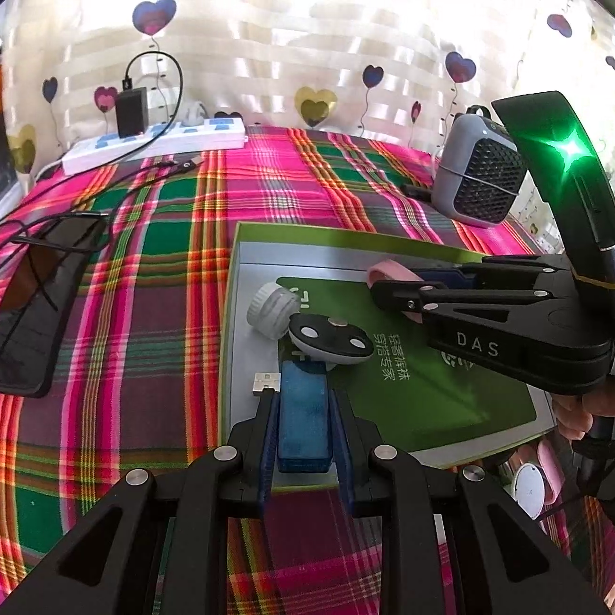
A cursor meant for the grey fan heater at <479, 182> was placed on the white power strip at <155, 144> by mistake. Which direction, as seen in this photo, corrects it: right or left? Right
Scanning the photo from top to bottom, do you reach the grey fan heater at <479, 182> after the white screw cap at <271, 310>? No
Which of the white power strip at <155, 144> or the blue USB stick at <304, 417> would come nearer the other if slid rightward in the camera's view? The white power strip
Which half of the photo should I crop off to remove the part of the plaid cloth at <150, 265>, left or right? Left
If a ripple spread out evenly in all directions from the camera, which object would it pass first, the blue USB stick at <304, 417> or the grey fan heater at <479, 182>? The blue USB stick
